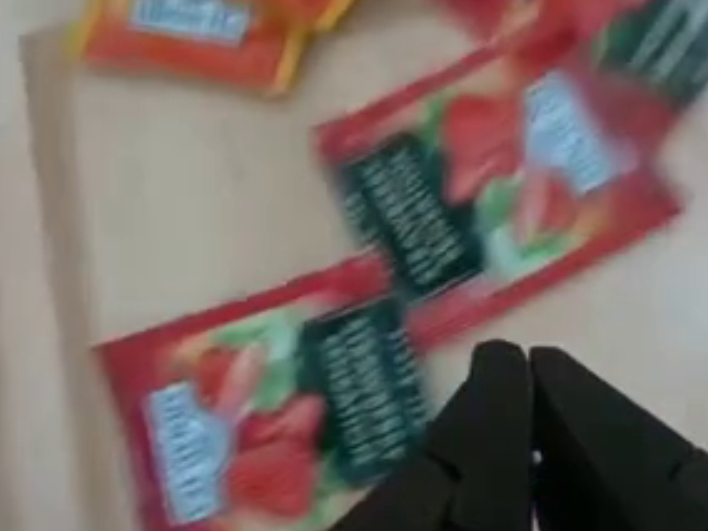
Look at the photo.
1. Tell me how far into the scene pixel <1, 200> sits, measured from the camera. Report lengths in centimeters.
About 22.5 cm
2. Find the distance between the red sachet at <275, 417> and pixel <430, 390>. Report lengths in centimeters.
About 3.6 cm
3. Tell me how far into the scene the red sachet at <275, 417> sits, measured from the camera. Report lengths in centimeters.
About 19.2 cm
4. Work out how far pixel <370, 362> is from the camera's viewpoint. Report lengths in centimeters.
About 19.1 cm
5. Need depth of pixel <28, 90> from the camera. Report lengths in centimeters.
About 23.1 cm
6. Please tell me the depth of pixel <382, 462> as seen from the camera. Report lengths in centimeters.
About 18.4 cm
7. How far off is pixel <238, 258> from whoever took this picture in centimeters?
About 20.9 cm
